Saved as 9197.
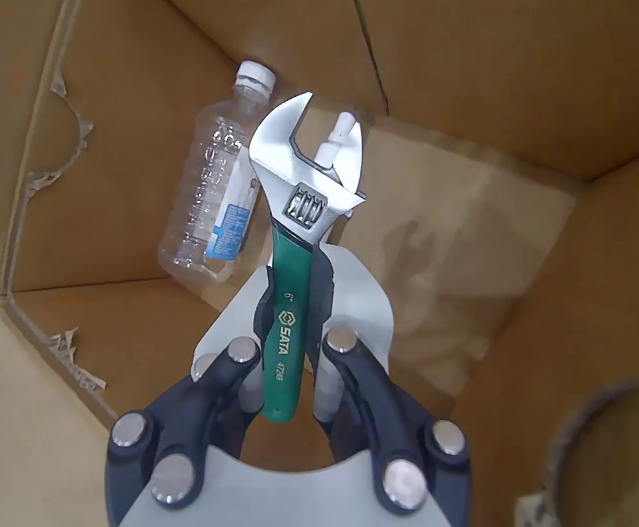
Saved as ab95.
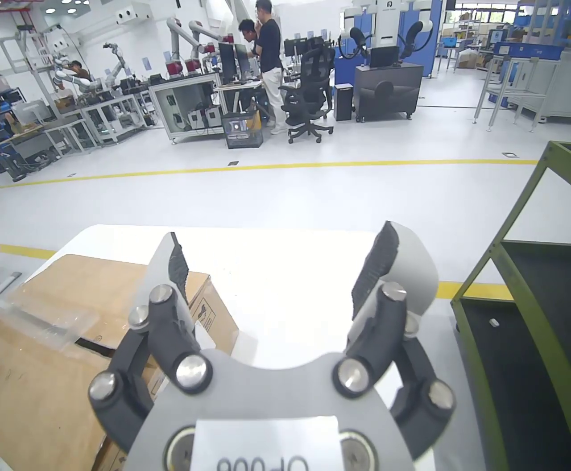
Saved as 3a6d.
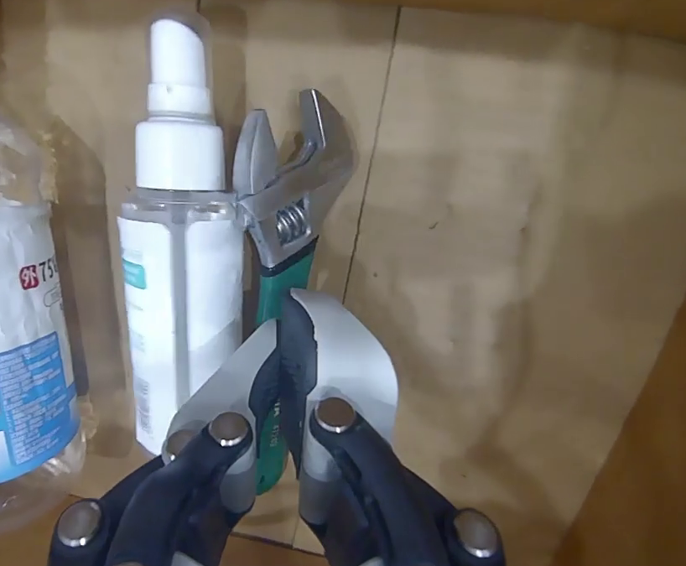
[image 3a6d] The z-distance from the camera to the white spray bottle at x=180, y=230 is 10.7 cm.
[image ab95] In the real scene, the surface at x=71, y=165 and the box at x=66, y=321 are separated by 461.4 cm, point to point.
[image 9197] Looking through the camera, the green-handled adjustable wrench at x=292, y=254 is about 12.1 cm away.
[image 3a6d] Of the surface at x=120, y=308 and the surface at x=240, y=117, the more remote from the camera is the surface at x=120, y=308.
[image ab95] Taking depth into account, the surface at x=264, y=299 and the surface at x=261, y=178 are 185.8 cm apart.
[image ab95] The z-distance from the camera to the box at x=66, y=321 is 25.9 cm.
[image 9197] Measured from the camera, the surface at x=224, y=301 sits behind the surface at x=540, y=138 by 12.5 cm.
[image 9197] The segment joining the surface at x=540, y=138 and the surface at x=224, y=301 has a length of 26.6 cm.
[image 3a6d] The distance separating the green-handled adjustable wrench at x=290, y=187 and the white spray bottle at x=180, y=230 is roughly 3.3 cm.
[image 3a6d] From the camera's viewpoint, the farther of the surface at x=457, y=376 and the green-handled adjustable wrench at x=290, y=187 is the surface at x=457, y=376.
